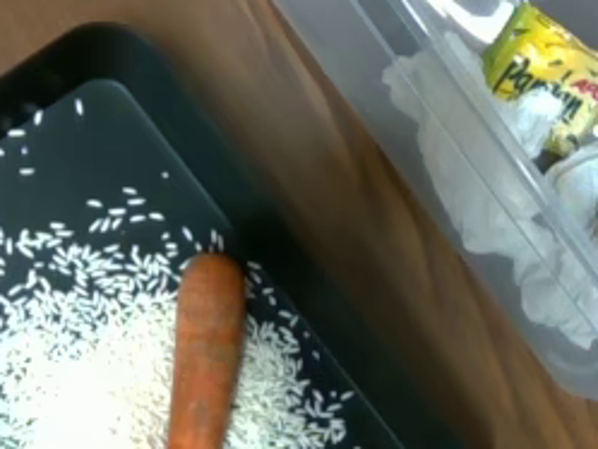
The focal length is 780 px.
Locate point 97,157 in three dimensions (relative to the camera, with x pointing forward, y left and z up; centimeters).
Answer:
(32.8, 8.6, 2.9)

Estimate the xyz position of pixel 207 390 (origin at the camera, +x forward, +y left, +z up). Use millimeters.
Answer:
(308, 37, -66)

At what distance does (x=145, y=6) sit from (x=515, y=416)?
0.843 ft

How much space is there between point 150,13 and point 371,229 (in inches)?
5.52

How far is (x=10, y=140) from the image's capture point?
317 millimetres

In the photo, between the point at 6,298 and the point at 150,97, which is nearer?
the point at 6,298

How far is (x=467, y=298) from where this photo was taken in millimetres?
376

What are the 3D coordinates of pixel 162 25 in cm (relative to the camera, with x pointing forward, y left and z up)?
(34.8, 6.2, 8.9)

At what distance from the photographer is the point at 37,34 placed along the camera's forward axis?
33.1 cm

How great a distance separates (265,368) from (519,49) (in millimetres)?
184

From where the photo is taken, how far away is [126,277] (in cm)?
32.5

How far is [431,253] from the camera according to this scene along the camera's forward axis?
374 mm

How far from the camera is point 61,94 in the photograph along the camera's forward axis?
32.4cm

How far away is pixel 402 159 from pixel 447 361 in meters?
0.097

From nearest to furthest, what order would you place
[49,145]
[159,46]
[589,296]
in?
[589,296], [49,145], [159,46]

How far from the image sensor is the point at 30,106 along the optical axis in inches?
12.53

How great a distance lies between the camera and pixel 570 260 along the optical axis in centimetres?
29.1

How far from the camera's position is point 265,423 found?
0.334 meters

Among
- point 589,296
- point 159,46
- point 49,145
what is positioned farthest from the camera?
point 159,46

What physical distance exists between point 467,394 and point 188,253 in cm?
14.8

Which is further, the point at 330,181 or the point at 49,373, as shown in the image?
the point at 330,181

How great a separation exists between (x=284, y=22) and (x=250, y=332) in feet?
0.475

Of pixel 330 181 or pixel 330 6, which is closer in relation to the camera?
pixel 330 6
